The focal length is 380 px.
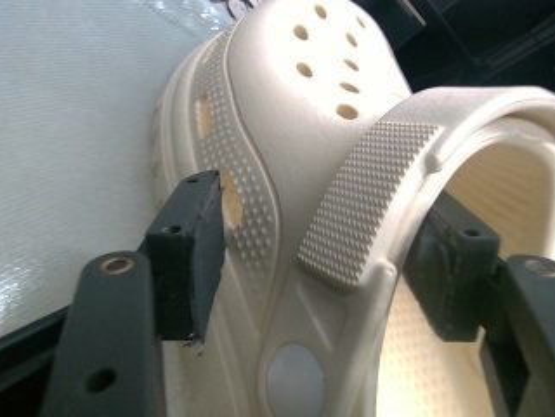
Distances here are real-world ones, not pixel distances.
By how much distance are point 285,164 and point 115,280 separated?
76mm

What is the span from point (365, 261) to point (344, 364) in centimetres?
2.4

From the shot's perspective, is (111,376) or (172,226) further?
(172,226)

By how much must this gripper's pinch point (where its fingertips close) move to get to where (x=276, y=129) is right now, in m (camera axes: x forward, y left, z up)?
(0.034, 0.012, 0.032)

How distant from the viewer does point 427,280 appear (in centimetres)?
9.2

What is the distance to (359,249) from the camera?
0.09 meters

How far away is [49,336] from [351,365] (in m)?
0.06

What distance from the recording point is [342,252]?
3.57 inches

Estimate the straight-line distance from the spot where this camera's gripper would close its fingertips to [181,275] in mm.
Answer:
45

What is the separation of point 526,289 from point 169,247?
70 mm

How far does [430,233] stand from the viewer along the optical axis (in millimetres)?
90

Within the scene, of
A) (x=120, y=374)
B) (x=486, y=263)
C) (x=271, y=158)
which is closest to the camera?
(x=120, y=374)

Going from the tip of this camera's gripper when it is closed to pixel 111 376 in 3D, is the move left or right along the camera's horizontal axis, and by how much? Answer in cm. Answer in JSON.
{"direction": "left", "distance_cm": 3.5}

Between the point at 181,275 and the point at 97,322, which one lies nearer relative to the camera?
the point at 97,322

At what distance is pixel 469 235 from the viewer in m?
0.08

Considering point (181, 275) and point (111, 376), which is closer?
point (111, 376)

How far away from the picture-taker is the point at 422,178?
90mm

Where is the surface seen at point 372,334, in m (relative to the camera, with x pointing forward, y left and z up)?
(0.085, -0.021, -0.028)

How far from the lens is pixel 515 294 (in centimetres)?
6.8

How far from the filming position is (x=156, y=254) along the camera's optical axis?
82mm

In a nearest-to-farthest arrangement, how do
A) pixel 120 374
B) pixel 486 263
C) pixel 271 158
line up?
1. pixel 120 374
2. pixel 486 263
3. pixel 271 158

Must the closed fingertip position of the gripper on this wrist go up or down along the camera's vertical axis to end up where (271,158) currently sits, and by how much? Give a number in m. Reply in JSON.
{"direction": "up", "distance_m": 0.020}

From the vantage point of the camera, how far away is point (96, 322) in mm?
61

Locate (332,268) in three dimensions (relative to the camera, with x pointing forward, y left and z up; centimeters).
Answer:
(9.1, -1.3, -1.4)

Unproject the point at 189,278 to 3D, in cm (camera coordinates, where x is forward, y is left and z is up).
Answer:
(8.3, 1.9, -1.5)
